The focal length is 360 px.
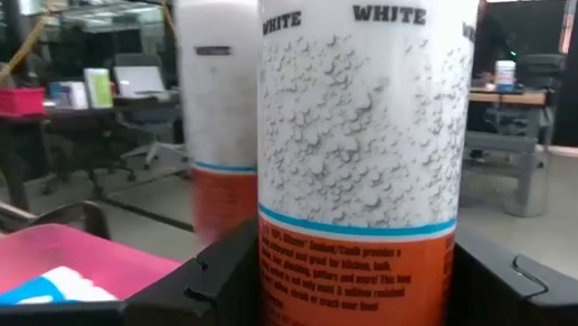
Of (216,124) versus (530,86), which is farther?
(530,86)

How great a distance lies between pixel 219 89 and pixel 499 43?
3.18 metres

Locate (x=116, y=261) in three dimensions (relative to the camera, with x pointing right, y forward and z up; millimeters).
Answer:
(-131, 286, -75)

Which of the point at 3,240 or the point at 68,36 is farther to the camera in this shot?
the point at 68,36

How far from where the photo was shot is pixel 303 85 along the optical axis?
67mm

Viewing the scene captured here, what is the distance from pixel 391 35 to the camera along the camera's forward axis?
6.2 cm

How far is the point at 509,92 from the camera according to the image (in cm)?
226.9

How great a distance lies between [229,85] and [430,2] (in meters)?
0.07

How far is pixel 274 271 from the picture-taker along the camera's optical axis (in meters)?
0.07

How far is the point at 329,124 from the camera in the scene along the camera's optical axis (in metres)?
0.07

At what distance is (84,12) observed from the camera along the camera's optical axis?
3441 millimetres

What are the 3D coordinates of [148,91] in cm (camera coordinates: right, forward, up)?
(-98.5, 261.2, 50.4)

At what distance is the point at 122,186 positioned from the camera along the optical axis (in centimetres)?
320.5

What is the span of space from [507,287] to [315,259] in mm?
34

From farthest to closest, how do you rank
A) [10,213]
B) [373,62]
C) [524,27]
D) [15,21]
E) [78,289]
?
[524,27], [15,21], [10,213], [78,289], [373,62]

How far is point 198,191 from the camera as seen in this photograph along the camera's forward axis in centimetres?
13.2

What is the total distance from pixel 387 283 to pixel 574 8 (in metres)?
4.76
